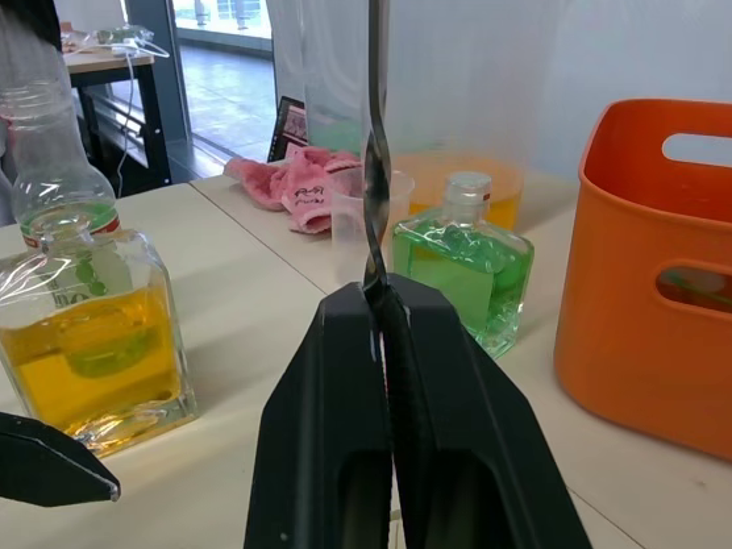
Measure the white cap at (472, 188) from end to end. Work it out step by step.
Physical size ~ 2.9 cm
Endpoints: (446, 187), (490, 190)
Size in the image = sqrt((490 - 446)**2 + (190 - 187)**2) = 44 px
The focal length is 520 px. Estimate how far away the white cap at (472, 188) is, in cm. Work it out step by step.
Distance from the camera = focal length * physical size / size in the image = 520 * 2.9 / 44 = 34.3 cm
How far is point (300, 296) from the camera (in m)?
0.44
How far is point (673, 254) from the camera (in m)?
0.24
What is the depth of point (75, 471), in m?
0.16
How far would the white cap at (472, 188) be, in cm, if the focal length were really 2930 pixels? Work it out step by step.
Distance from the camera = focal length * physical size / size in the image = 2930 * 2.9 / 44 = 193.1 cm
